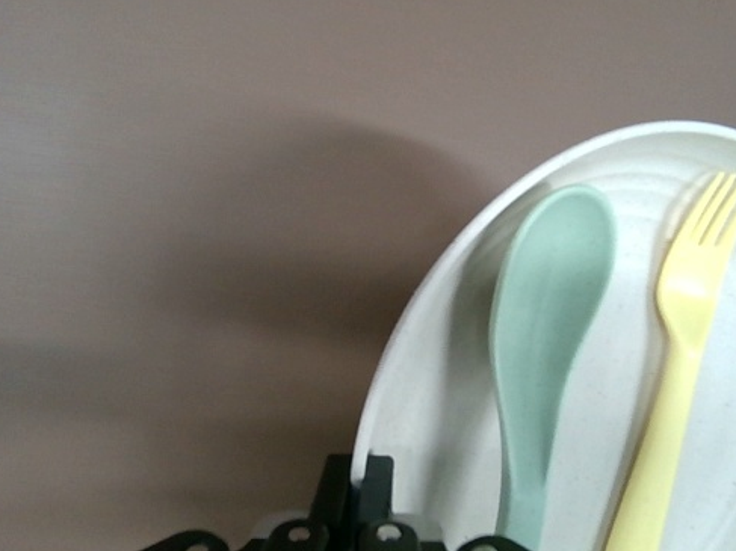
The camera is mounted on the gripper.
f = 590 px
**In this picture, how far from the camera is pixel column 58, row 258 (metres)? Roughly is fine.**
0.22 meters

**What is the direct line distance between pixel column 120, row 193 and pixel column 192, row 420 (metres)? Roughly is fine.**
0.09 meters

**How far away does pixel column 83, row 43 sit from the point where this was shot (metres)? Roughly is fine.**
0.22 meters

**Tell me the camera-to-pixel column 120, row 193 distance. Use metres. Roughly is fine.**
0.22 meters

